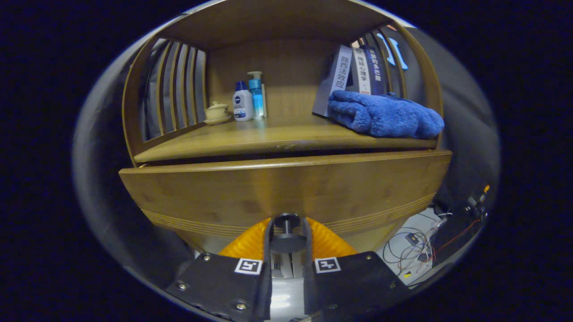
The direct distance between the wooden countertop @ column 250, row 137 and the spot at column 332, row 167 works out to 4.4in.
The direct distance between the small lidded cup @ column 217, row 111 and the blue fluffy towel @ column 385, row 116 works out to 15.9in.
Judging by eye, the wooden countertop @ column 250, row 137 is 7.0in from the camera.
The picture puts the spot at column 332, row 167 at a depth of 4.9in.
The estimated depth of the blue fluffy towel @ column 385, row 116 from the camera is 5.2in.
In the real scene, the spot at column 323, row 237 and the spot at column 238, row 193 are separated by 3.4in, point to point.
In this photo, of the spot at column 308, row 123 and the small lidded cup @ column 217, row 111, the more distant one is the small lidded cup @ column 217, row 111.
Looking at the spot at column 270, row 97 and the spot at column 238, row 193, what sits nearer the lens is the spot at column 238, row 193.
